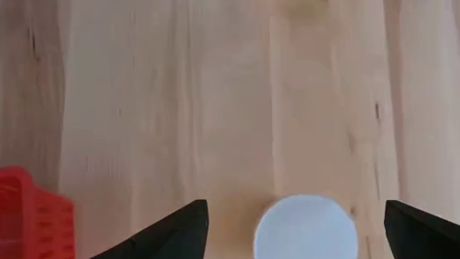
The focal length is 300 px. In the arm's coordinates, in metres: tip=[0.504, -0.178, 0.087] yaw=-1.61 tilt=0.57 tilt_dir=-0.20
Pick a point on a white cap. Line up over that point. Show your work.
White cap: pixel (307, 238)
Where the gripper would land: (294, 211)
Offset right in the picture ≈ 0.005 m
Offset up in the picture ≈ -0.011 m
Picture right, in the arm's axes = (cos(yaw), sin(yaw)) = (cos(-1.61), sin(-1.61)) = (-0.039, -0.999)
Picture up, in the arm's axes = (-sin(yaw), cos(yaw)) = (0.999, -0.039)
Move = offset right · picture right + offset up · picture up = 0.005 · (-0.039, -0.999) + (-0.011) · (0.999, -0.039) = (-0.011, -0.005) m
Goal = tip + move = (0.504, -0.178) + (-0.011, -0.005) = (0.493, -0.183) m
Distance to move = √((-0.011)² + (-0.005)²) = 0.012 m
Lined up to begin with (within 0.02 m)? 0.012 < 0.02, so yes
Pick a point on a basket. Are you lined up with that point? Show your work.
Basket: pixel (24, 214)
Where the gripper would land: (294, 211)
Offset right in the picture ≈ -0.116 m
Offset up in the picture ≈ -0.002 m
Picture right, in the arm's axes = (cos(yaw), sin(yaw)) = (cos(-1.61), sin(-1.61)) = (-0.039, -0.999)
Picture up, in the arm's axes = (-sin(yaw), cos(yaw)) = (0.999, -0.039)
Move = offset right · picture right + offset up · picture up = -0.116 · (-0.039, -0.999) + (-0.002) · (0.999, -0.039) = (0.003, 0.116) m
Goal = tip + move = (0.504, -0.178) + (0.003, 0.116) = (0.507, -0.062) m
Distance to move = √(0.003² + 0.116²) = 0.116 m
Lined up (within 0.02 m)? 0.116 ≥ 0.02, so no
